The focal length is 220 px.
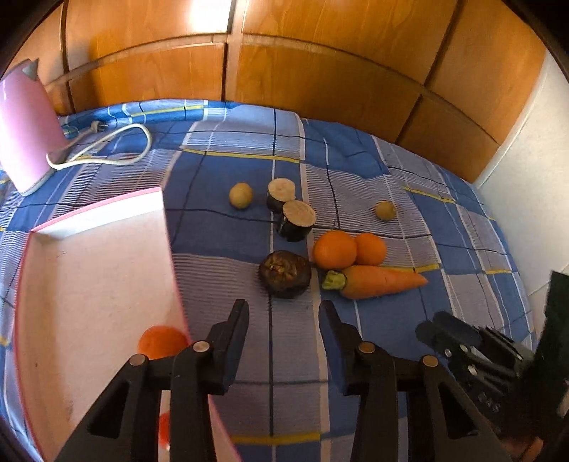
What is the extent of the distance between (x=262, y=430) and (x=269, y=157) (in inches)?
12.04

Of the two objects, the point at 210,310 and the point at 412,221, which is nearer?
the point at 210,310

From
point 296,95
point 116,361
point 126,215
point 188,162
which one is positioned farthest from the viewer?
point 296,95

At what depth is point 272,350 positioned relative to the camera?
155mm

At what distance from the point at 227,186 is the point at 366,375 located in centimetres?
23.2

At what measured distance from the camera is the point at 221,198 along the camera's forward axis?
0.750 ft

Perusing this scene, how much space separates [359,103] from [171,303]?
454mm

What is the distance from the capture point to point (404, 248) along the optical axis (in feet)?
0.807

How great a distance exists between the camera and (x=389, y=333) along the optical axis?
7.09 inches

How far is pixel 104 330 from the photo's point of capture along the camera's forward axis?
0.414 feet

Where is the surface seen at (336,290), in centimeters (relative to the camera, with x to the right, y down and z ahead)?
(5.0, 4.0, 19.7)

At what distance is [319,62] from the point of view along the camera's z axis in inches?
11.00

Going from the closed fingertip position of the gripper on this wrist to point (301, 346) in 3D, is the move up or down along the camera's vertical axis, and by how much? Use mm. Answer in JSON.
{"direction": "down", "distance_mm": 44}

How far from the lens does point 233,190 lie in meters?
0.218

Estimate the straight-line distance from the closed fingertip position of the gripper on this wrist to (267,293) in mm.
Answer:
55

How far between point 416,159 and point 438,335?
1.305ft

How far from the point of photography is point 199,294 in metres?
0.168

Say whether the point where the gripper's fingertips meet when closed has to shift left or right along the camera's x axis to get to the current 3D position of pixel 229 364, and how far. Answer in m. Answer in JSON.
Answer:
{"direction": "left", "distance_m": 0.020}

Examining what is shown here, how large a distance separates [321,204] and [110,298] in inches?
9.73

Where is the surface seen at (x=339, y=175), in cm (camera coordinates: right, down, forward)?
(8.0, -10.2, 29.2)

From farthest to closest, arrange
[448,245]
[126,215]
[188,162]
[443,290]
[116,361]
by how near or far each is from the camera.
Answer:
[448,245] > [188,162] > [443,290] > [126,215] > [116,361]

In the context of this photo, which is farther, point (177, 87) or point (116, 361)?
point (177, 87)

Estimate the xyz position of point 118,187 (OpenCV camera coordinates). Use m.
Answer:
(-0.208, -0.076, 0.212)

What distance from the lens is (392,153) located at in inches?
14.09

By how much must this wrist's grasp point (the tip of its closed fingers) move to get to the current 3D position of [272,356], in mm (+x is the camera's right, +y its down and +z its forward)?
(-7, 48, 22)

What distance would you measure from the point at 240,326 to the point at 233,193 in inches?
6.12
